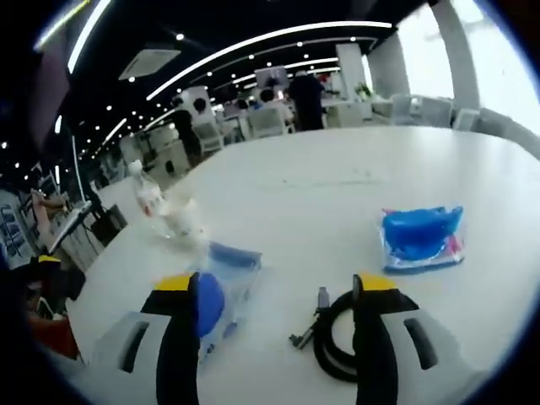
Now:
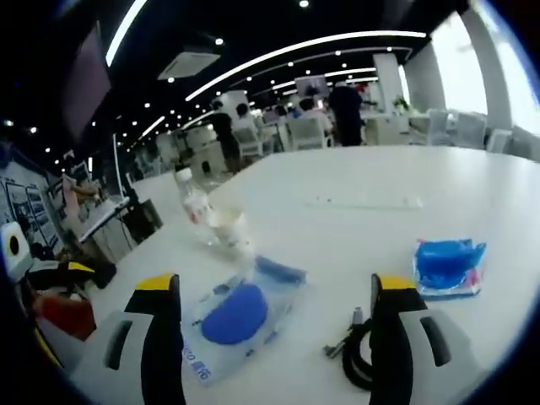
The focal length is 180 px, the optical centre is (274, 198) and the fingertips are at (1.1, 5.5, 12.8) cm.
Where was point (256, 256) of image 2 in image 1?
[210, 243]
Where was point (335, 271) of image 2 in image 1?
[294, 250]
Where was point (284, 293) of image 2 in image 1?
[240, 278]
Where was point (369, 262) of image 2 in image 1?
[331, 238]
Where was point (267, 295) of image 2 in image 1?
[223, 283]
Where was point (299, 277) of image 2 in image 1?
[254, 259]
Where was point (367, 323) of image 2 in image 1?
[335, 306]
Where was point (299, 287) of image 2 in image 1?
[254, 270]
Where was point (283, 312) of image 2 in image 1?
[239, 299]
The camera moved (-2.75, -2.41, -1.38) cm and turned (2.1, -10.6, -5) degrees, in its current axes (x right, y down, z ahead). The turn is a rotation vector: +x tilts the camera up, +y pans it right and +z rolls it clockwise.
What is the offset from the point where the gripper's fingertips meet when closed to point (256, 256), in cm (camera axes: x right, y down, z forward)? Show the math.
Same point in image 1: (210, 243)
Lens distortion: too large to triangulate
Estimated depth: about 29.1 cm
Right of the camera: about -3.1 cm
Down from the camera: about 9.8 cm
Offset = (right, down, depth) - fingertips = (-3.1, 9.8, 29.1) - (1.1, 5.5, 12.8) = (-4.2, 4.3, 16.3) cm
Would closing now pinch that exact spot? no
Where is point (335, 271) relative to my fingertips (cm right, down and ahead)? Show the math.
Same point in image 1: (294, 250)
Lens distortion: too large to triangulate
Estimated depth: about 24.5 cm
Right of the camera: about 9.3 cm
Down from the camera: about 11.0 cm
Offset = (right, down, depth) - fingertips = (9.3, 11.0, 24.5) - (1.1, 5.5, 12.8) = (8.2, 5.5, 11.7) cm
Would closing now pinch that exact spot? no
